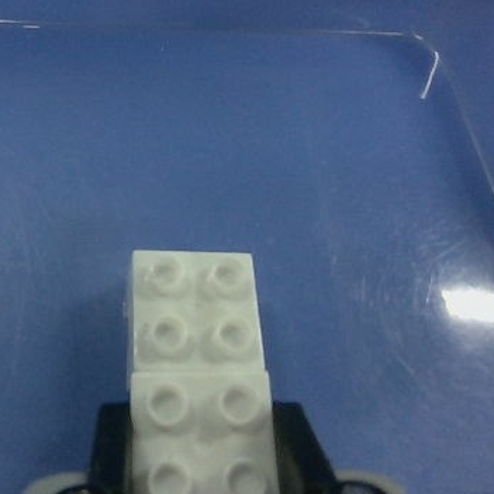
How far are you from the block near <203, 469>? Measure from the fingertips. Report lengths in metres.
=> 0.019m
